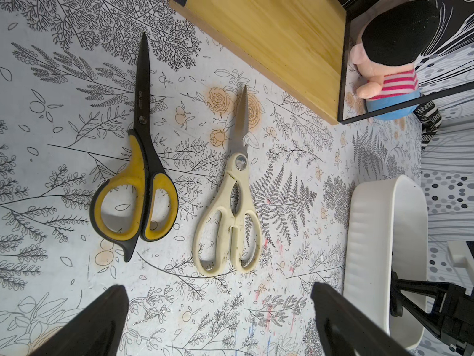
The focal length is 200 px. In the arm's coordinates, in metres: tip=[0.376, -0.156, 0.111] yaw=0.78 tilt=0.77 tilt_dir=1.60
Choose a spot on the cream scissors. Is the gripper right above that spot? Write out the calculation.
Cream scissors: at (239, 163)
Where the gripper would land: (155, 246)
Error right in the picture ≈ 0.085 m
Error up in the picture ≈ 0.073 m
Picture right, in the arm's axes = (cos(yaw), sin(yaw)) = (cos(0.78), sin(0.78)) = (0.711, 0.703)
Picture up, in the arm's axes = (-sin(yaw), cos(yaw)) = (-0.703, 0.711)
Move = error right × picture right + error up × picture up = 0.085 × (0.711, 0.703) + 0.073 × (-0.703, 0.711) = (0.009, 0.112) m
Target = tip + move = (0.376, -0.156) + (0.009, 0.112) = (0.385, -0.044) m
Distance to move = √(0.009² + 0.112²) = 0.112 m
Lined up (within 0.02 m)? 0.112 ≥ 0.02, so no
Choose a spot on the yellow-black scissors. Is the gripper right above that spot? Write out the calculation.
Yellow-black scissors: at (141, 120)
Where the gripper would land: (155, 246)
Error right in the picture ≈ -0.015 m
Error up in the picture ≈ 0.101 m
Picture right, in the arm's axes = (cos(yaw), sin(yaw)) = (cos(0.78), sin(0.78)) = (0.711, 0.703)
Picture up, in the arm's axes = (-sin(yaw), cos(yaw)) = (-0.703, 0.711)
Move = error right × picture right + error up × picture up = -0.015 × (0.711, 0.703) + 0.101 × (-0.703, 0.711) = (-0.082, 0.061) m
Target = tip + move = (0.376, -0.156) + (-0.082, 0.061) = (0.294, -0.095) m
Distance to move = √((-0.082)² + 0.061²) = 0.102 m
Lined up (within 0.02 m)? 0.102 ≥ 0.02, so no
